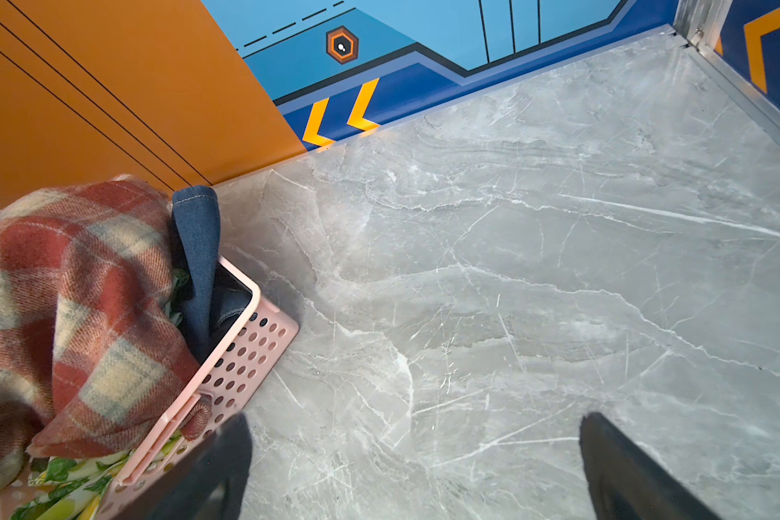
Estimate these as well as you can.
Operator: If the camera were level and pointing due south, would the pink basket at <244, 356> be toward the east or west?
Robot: east
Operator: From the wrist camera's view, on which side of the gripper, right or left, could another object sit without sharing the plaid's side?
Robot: right
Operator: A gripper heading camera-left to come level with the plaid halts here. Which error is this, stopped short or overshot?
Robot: stopped short
